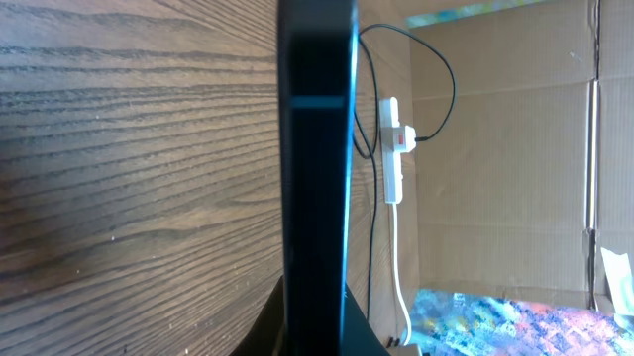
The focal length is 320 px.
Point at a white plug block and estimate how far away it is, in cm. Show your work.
Location: (397, 134)
Opposite edges: (396, 98), (402, 197)
Apparent size = sqrt((402 - 396)^2 + (197 - 98)^2) = 99 px
Real size: about 20.2 cm
Depth = focal length * real size / apparent size = 320 * 20.2 / 99 = 65.3 cm
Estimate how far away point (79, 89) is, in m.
0.142
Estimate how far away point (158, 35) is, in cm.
17.9
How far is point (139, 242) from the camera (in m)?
0.166
